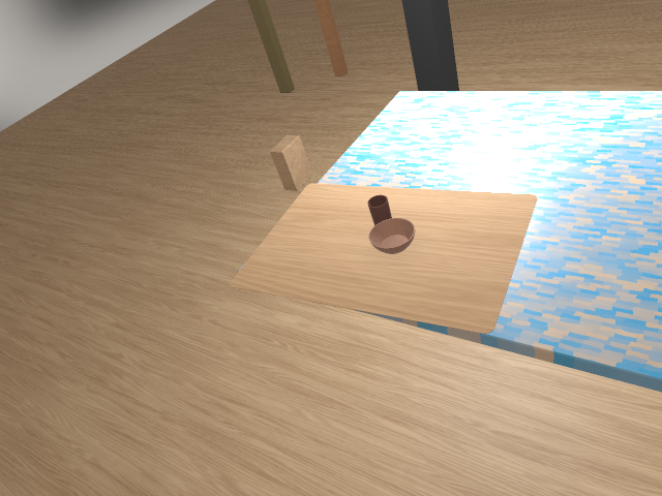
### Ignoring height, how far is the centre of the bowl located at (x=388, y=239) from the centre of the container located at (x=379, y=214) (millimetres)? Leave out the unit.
76

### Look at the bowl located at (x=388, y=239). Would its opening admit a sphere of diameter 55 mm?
Yes

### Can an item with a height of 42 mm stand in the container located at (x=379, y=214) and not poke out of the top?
Yes

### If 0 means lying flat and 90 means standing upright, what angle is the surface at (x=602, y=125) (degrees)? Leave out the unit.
0

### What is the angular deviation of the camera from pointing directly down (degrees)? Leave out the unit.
52

